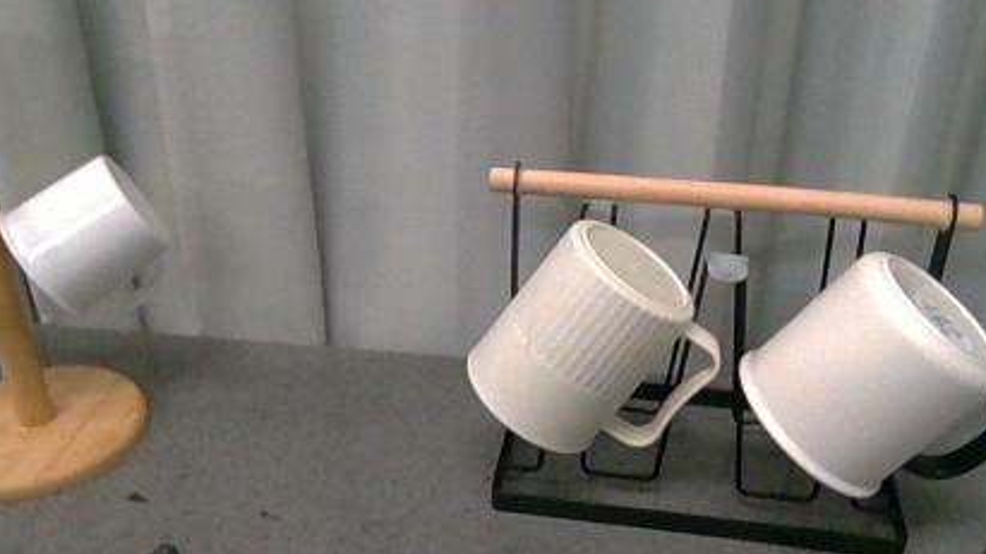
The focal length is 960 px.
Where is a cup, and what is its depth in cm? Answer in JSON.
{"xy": [605, 308], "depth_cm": 45.1}
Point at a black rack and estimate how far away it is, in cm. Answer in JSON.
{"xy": [716, 478], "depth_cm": 56.4}
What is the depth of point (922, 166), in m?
0.583
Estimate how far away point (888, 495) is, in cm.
54.0
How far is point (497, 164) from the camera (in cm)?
60.4
